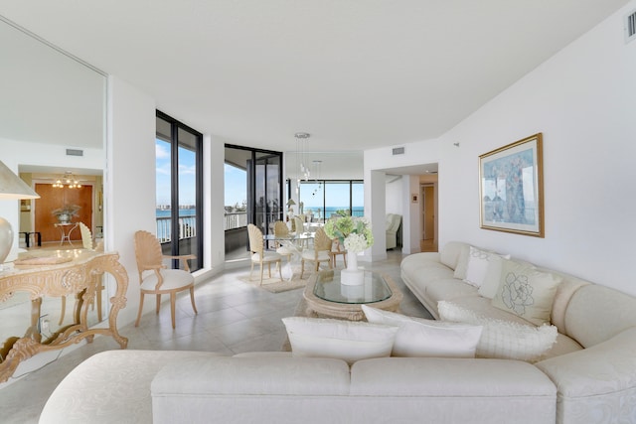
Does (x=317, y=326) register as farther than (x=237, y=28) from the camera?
No

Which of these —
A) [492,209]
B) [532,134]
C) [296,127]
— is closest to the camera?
[532,134]

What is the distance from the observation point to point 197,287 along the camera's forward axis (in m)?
4.57

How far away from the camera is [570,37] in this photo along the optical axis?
2.20m

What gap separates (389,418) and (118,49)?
3181mm

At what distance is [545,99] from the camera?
102 inches

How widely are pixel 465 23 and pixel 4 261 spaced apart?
3.71 m

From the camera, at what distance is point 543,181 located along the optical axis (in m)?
2.62

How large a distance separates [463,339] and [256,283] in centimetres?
400

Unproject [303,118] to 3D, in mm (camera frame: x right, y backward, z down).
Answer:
(-220, -4312, -1423)

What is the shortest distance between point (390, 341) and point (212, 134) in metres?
5.10

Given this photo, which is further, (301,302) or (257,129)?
(257,129)

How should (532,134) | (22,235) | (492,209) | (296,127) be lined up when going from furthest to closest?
(296,127), (492,209), (532,134), (22,235)

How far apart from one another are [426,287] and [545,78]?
7.54ft

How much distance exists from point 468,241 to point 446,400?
3.80m

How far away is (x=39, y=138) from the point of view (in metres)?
2.37

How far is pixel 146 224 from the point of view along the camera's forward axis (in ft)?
11.3

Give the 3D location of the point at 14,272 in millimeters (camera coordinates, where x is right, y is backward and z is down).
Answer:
(-2010, -1874, 401)

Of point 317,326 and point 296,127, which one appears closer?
point 317,326

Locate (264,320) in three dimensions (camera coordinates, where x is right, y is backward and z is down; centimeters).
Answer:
(-61, -325, 124)

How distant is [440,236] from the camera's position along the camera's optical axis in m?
5.36

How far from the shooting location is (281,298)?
4.04 meters

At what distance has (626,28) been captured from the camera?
72.6 inches
